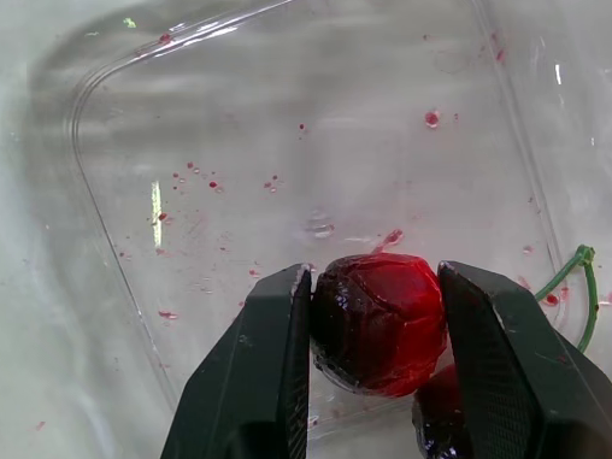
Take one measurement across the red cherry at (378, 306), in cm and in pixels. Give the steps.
Physical span ≈ 3.0 cm
Edge pixels: (378, 253), (378, 394)
Apparent span = 394 - 253 = 141 px
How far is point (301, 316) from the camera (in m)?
0.083
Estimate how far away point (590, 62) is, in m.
0.105
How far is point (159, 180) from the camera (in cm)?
11.6
